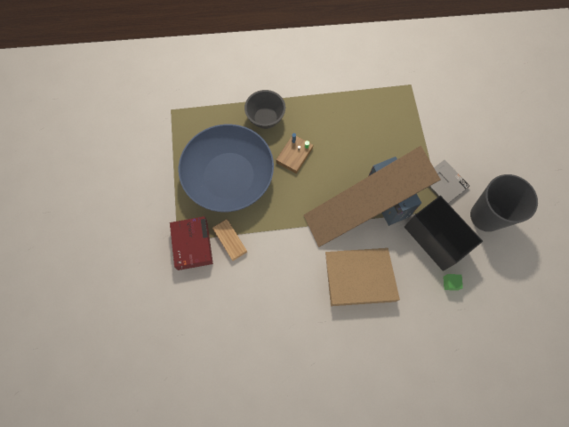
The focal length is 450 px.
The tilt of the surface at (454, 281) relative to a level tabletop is 0 deg.
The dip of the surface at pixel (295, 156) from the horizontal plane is 0 deg.
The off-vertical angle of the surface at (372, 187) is 60 deg.
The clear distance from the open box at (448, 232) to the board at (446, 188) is 1 inch.
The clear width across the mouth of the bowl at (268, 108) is 3 inches.
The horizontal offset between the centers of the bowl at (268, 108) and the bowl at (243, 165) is 6 inches.
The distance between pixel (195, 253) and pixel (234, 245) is 3 inches.
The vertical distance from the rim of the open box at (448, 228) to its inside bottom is 3 inches.
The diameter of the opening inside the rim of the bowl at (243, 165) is 7 inches.
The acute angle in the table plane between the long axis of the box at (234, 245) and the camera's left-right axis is 57 deg.
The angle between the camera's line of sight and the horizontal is 72 deg.
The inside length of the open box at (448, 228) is 4 inches.
